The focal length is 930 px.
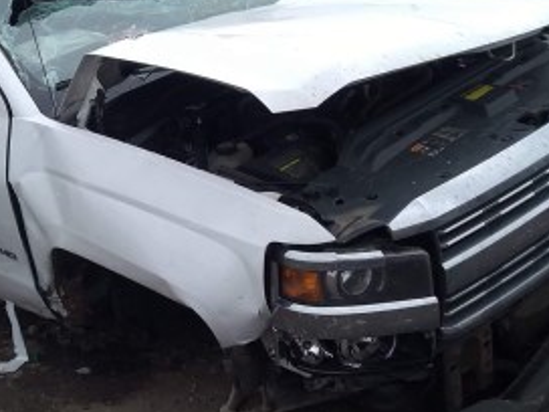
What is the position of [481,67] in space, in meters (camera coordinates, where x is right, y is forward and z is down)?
(0.74, 3.49, -0.50)

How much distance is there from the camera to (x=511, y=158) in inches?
108

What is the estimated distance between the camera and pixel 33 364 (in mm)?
4036

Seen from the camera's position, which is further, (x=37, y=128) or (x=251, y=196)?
(x=37, y=128)

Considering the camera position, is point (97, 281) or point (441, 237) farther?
point (97, 281)

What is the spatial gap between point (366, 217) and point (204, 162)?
643 mm

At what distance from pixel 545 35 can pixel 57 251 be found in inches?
90.1

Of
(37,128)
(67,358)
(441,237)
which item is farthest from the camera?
(67,358)

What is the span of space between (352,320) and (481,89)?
46.9 inches

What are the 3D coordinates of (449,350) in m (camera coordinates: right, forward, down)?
(0.50, 2.76, 0.42)

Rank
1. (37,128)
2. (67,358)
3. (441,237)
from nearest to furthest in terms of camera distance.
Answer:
(441,237)
(37,128)
(67,358)

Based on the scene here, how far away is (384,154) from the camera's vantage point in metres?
2.83

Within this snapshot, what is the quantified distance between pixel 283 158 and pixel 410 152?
1.24ft

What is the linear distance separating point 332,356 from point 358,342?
0.28 feet

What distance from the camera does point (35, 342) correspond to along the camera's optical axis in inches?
165

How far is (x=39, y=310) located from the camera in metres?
3.47

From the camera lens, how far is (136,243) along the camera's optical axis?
9.36ft

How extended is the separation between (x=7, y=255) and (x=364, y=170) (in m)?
1.49

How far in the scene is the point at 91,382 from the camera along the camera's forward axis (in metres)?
3.84

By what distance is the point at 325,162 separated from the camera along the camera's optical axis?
2.91 meters

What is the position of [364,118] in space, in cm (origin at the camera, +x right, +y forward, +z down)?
(29, 310, -29)

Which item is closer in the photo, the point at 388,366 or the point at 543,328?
the point at 388,366

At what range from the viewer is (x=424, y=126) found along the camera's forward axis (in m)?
3.00
